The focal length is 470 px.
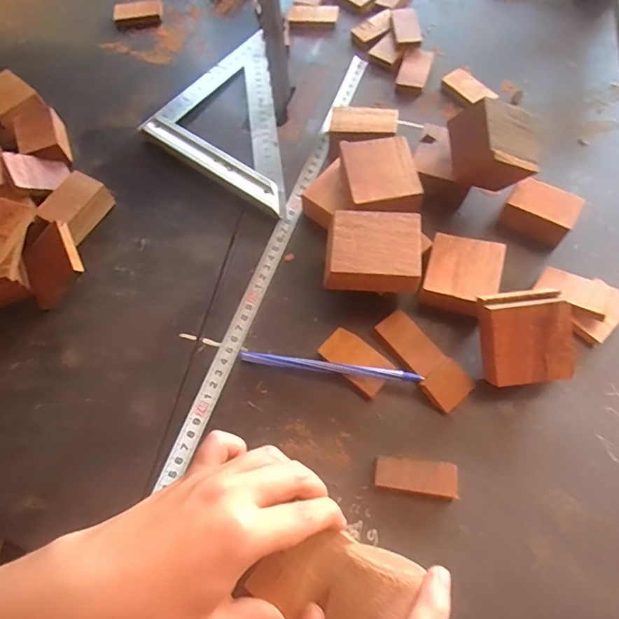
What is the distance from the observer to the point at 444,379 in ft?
1.136

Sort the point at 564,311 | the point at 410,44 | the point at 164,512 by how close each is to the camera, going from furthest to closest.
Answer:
the point at 410,44 → the point at 564,311 → the point at 164,512

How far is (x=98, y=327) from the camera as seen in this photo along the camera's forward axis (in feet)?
1.286

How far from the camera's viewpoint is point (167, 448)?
1.133 ft

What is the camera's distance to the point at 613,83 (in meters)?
0.476

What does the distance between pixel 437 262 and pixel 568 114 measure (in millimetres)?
236

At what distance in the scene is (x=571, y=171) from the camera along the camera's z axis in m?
0.432

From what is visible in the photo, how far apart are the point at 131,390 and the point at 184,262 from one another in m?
0.118

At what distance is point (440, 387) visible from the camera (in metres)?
0.345

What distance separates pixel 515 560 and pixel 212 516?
0.660 ft

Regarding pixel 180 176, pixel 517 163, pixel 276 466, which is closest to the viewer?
pixel 276 466

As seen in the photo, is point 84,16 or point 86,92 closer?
point 86,92

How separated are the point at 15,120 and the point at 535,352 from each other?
0.509 m

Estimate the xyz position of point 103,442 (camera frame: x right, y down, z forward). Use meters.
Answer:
(-0.156, 0.100, 0.357)

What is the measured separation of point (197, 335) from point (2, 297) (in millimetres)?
168

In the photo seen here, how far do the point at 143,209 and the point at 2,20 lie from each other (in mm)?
362

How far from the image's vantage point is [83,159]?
0.467 m

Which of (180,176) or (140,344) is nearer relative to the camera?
(140,344)

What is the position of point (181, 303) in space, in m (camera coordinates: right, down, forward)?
(-0.108, -0.005, 0.399)

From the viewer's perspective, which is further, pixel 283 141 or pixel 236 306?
pixel 283 141

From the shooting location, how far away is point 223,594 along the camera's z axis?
0.243m

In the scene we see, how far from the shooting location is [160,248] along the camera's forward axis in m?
0.422

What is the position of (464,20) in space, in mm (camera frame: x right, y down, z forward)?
(172, -321, 525)
